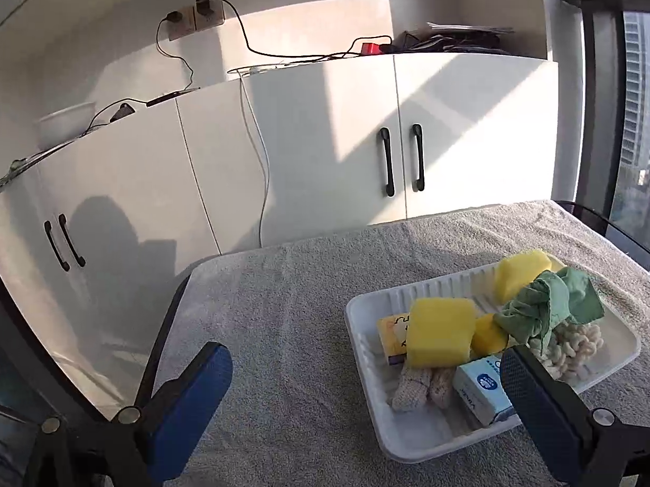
To grasp the yellow sponge at x=441, y=325, what opening width is needed? Report lengths in inches. Round it. Number only.
=> 2
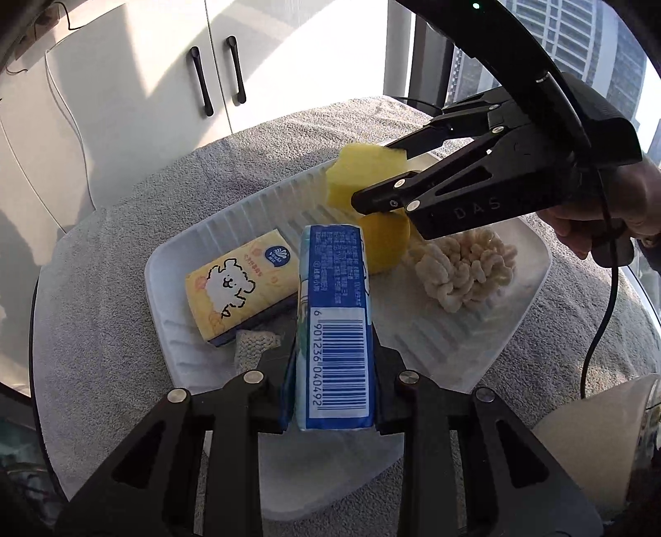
To grasp the blue tissue pack, what opening width is needed? Report lengths in inches. Round it. Number only.
=> 1
